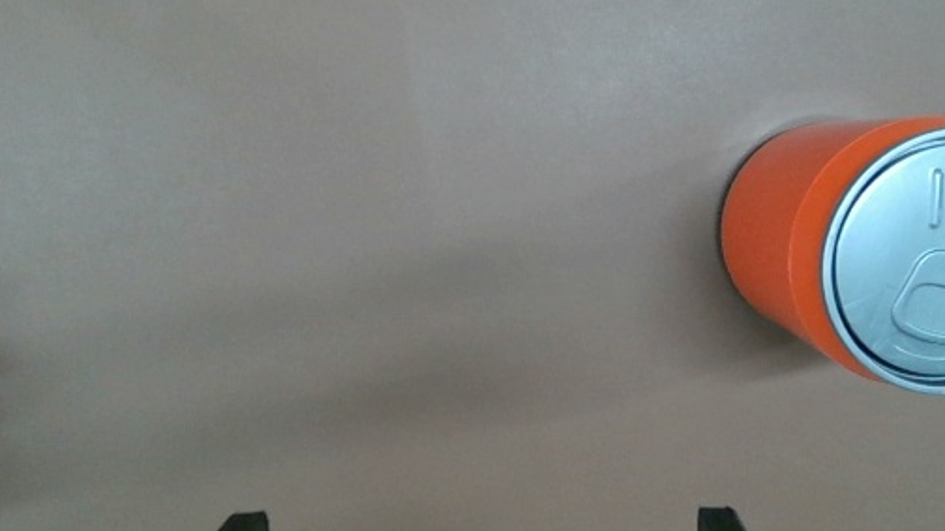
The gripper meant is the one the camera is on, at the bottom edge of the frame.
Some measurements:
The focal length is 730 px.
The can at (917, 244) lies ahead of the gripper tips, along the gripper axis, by 275 millimeters.
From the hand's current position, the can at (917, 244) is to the right.
